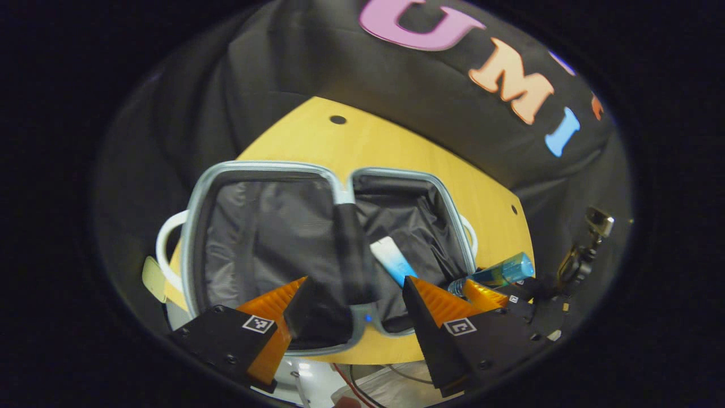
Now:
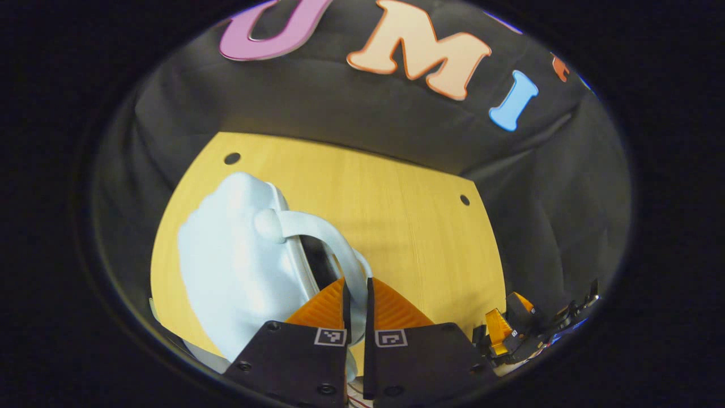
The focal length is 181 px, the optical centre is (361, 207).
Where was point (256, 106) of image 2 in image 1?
[373, 83]
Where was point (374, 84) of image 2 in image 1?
[479, 97]
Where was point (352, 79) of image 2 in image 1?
[466, 88]
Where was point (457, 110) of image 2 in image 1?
[524, 131]
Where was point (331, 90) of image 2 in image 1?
[446, 92]
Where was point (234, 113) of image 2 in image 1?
[346, 81]
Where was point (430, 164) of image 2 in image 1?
[493, 173]
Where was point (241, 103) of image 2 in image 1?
[358, 75]
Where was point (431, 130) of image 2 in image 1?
[504, 144]
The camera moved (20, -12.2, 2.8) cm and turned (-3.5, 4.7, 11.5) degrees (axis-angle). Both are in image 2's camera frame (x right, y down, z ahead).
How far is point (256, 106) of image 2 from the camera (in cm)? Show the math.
In image 1: (373, 83)
Lens distortion: too large to triangulate
Estimated depth: about 35.3 cm
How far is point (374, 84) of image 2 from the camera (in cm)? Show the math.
In image 1: (479, 97)
Lens distortion: too large to triangulate
Estimated depth: about 32.1 cm
